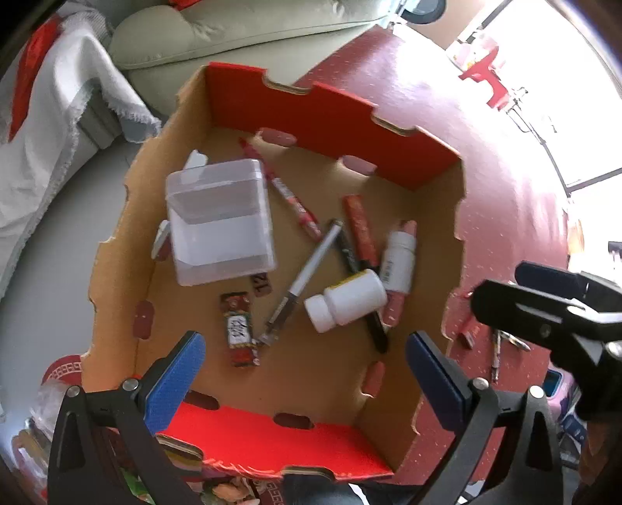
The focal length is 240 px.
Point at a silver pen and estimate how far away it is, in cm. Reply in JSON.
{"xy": [286, 307], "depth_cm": 19.5}
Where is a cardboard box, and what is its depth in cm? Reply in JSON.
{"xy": [359, 435], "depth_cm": 18.6}
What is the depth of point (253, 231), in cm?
14.7
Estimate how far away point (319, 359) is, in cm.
20.6
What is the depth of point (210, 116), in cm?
19.0
